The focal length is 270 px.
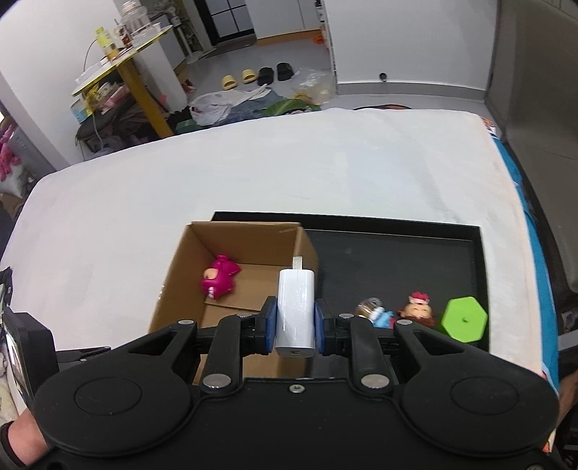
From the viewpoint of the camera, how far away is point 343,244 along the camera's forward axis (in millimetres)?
386

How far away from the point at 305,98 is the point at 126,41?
41.24 inches

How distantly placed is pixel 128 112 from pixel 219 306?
1.66 m

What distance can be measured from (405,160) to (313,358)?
1.202ft

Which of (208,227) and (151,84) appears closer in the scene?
(208,227)

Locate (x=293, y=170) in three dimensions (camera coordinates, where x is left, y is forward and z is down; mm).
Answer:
(5, 488, -131)

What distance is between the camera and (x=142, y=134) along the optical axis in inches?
55.01

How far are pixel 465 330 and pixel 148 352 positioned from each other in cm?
29.7

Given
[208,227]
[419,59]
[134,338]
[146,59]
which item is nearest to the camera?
[208,227]

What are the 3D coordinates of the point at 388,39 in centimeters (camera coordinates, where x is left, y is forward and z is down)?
(-48.1, 104.8, -104.6)

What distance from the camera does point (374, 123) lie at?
0.51 meters

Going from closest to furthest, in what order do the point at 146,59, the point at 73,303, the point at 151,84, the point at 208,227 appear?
the point at 208,227 < the point at 73,303 < the point at 146,59 < the point at 151,84

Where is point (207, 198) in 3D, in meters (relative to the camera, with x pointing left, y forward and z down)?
(0.172, 0.497, -0.082)

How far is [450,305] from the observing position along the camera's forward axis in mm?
263

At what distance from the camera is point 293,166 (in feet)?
1.62

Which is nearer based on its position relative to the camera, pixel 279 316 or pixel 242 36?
pixel 279 316

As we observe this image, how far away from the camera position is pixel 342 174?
1.510 feet

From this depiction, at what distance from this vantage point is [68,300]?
45.1 centimetres

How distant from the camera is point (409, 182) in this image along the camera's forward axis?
0.42m

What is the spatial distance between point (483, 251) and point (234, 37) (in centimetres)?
334.7

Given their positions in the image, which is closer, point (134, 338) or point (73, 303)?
point (134, 338)

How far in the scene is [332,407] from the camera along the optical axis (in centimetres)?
5.2

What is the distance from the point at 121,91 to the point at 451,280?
1.76 m
